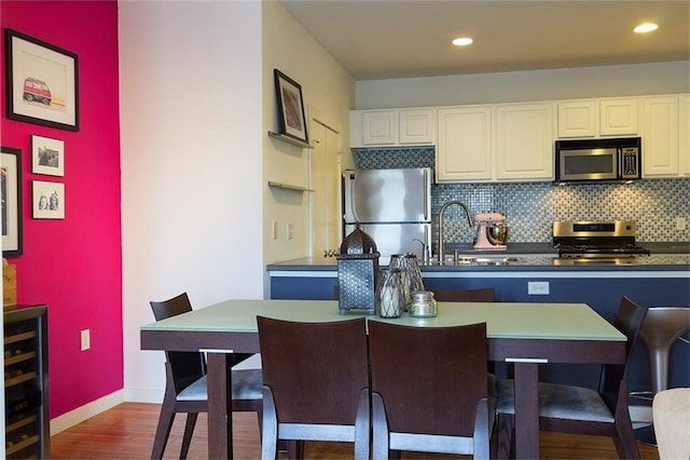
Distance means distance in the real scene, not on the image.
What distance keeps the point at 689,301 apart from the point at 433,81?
10.8 ft

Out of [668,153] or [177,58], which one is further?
[668,153]

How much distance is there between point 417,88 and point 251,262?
300cm

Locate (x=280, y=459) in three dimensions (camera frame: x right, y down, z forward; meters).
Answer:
(-0.30, 1.07, 2.84)

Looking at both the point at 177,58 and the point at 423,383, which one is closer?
the point at 423,383

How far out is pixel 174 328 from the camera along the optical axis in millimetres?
2115

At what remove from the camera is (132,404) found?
146 inches

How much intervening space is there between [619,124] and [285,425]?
4352 millimetres

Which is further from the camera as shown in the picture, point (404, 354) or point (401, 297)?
point (401, 297)

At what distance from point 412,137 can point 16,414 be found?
3.96 metres

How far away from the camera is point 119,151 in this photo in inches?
148

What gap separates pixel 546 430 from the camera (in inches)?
83.9

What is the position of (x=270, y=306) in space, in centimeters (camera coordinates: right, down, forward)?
(-32, 33, 259)

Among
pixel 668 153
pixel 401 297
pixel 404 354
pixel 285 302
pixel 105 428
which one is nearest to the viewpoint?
pixel 404 354

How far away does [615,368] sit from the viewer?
215 cm

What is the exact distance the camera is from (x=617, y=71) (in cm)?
547

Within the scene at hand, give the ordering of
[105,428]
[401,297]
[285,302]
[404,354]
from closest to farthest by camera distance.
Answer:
[404,354] → [401,297] → [285,302] → [105,428]

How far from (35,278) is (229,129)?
52.6 inches

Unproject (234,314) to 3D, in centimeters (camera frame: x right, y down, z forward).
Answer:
(-43, 33, 238)

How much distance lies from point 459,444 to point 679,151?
4.27 meters

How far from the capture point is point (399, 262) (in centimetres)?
233

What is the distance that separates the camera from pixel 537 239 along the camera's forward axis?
18.5 ft

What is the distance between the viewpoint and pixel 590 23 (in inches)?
167
